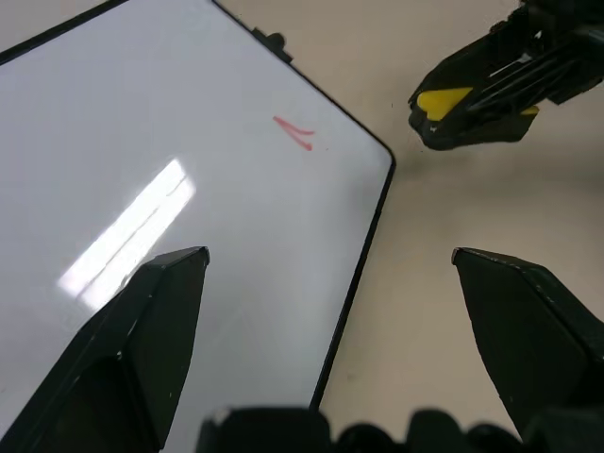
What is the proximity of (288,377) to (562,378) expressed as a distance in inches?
4.59

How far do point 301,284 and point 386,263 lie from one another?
5.6 cm

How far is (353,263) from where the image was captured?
0.684 ft

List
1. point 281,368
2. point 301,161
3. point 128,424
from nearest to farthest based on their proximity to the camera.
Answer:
1. point 128,424
2. point 281,368
3. point 301,161

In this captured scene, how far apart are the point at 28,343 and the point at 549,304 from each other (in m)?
0.15

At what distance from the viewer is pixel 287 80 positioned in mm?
244

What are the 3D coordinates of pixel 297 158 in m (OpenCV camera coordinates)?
(-0.003, -0.041, 0.220)

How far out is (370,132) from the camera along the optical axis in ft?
0.88

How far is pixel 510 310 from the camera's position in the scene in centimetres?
7.8

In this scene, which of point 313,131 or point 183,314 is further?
point 313,131

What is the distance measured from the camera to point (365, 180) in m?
0.24

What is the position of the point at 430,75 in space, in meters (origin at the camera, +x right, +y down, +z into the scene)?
(0.072, -0.085, 0.206)

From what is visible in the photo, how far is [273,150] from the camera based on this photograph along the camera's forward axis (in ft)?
0.69

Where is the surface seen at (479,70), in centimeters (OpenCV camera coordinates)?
(9.7, -8.7, 20.2)

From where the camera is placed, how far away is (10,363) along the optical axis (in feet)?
0.38

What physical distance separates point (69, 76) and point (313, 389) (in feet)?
0.59

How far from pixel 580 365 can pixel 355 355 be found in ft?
0.41

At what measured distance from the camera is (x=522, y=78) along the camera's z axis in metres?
0.17

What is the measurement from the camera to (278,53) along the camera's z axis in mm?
252

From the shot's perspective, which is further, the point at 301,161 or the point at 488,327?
the point at 301,161

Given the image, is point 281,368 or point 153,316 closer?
point 153,316

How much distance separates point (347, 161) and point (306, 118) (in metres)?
0.04

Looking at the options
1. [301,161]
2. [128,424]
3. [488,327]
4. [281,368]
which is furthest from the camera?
[301,161]
